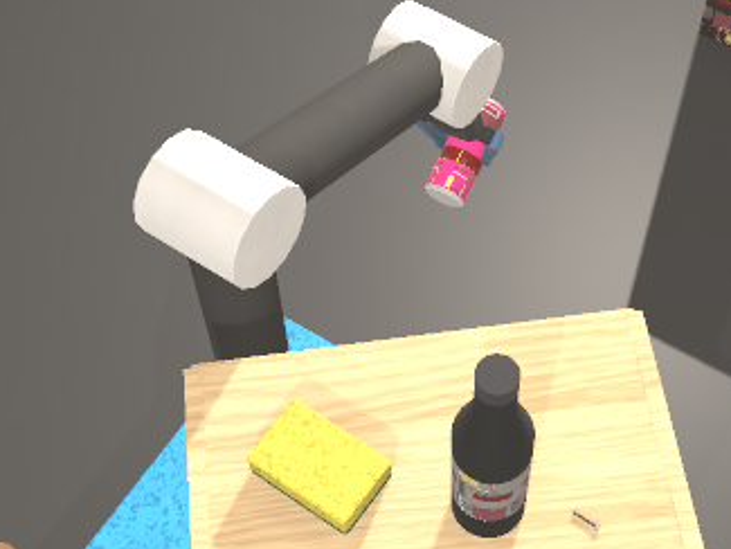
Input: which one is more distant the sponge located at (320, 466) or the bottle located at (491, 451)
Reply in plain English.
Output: Given the sponge located at (320, 466) and the bottle located at (491, 451), the farther one from the lens is the sponge.
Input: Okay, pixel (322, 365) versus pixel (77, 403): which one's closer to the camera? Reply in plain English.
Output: Comparing pixel (322, 365) and pixel (77, 403), the smaller distance from the camera belongs to pixel (322, 365).
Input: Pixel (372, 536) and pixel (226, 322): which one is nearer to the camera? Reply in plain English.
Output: In this photo, of pixel (372, 536) and pixel (226, 322), the one closer to the camera is pixel (372, 536).
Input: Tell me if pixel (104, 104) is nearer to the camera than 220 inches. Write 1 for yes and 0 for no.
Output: 1
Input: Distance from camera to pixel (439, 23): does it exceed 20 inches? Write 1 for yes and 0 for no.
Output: 1
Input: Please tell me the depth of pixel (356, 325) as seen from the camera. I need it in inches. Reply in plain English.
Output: The image puts pixel (356, 325) at a depth of 92.2 inches.
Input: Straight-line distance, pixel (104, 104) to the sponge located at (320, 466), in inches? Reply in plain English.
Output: The distance from pixel (104, 104) to the sponge located at (320, 466) is 72.1 inches.
